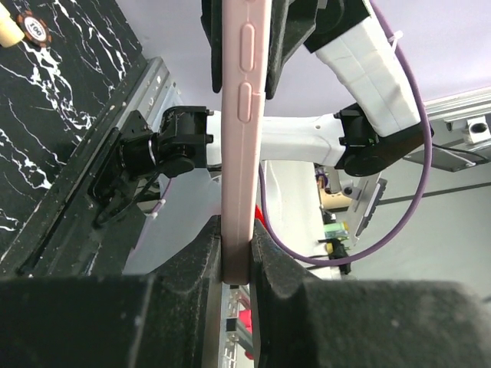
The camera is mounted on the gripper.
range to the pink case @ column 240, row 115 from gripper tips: 7.2 centimeters
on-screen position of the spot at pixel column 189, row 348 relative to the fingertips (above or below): below
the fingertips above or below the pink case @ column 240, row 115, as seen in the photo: below
